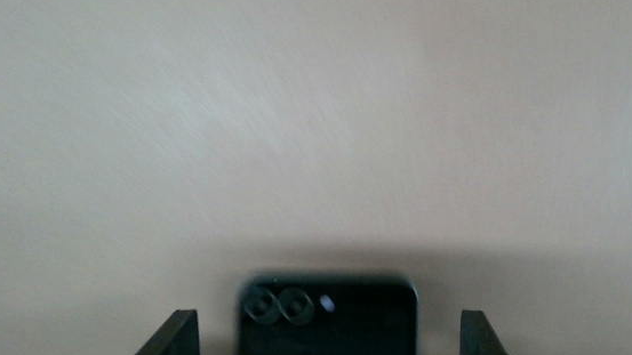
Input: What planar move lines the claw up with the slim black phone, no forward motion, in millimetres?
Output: left: 2 mm, down: 16 mm
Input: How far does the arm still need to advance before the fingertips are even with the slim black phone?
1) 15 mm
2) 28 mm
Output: 1
